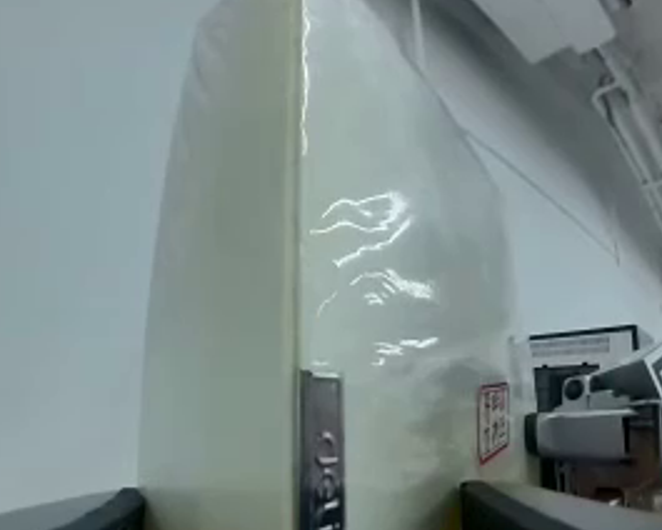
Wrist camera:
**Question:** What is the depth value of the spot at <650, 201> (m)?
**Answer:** 2.77m

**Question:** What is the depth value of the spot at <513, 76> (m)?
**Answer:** 1.97m

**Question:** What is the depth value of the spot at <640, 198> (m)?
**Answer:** 3.21m

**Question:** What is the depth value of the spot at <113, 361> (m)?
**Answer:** 0.57m

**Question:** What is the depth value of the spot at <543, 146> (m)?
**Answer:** 1.98m

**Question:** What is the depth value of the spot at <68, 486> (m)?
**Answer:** 0.47m

